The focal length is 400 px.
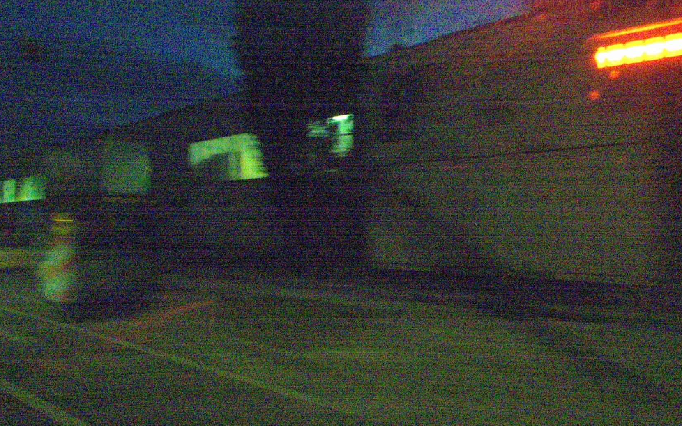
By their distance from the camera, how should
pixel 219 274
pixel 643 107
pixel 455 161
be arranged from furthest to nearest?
pixel 219 274 > pixel 455 161 > pixel 643 107

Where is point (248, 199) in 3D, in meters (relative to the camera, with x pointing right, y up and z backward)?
(-4.65, 0.67, -20.30)

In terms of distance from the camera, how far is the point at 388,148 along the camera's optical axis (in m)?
10.4

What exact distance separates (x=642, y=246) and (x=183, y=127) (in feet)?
78.0

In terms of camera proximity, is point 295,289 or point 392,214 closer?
point 295,289

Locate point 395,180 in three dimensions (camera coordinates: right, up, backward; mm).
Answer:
(1210, 702, -9042)

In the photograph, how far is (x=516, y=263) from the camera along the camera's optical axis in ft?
28.5

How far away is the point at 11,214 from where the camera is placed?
26662mm

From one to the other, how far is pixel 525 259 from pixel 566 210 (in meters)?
1.26

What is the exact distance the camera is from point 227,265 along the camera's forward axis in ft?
40.2

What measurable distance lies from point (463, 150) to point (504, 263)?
2620mm

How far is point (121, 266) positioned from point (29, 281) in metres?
3.71

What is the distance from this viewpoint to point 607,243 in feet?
25.7

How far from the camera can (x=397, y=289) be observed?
8.73 meters

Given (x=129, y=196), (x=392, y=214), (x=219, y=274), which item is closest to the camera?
(x=392, y=214)

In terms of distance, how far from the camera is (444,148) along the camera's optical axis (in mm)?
9615

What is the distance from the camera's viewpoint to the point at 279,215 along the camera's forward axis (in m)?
16.8

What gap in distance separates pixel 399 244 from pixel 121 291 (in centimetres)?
643

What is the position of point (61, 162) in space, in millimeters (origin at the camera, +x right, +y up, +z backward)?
(-15315, 2665, -21979)

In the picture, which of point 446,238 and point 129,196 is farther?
point 129,196

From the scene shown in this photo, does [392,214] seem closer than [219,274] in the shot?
Yes

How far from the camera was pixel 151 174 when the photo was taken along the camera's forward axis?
25.5m

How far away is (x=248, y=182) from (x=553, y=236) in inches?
595
